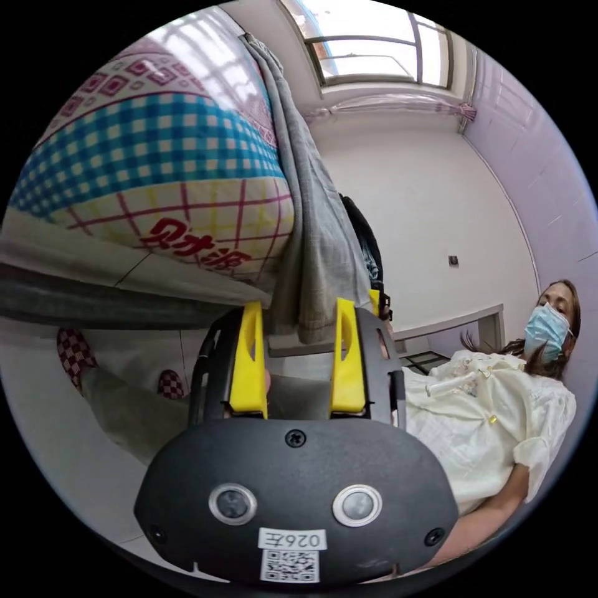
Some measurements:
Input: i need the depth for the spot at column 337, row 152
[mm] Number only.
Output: 1343
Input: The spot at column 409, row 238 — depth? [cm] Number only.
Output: 119.3
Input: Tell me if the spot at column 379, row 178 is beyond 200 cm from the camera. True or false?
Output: false
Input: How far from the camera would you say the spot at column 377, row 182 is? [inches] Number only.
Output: 49.2
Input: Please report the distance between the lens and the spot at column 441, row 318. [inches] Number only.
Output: 43.9
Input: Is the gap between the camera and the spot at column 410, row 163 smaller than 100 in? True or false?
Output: true
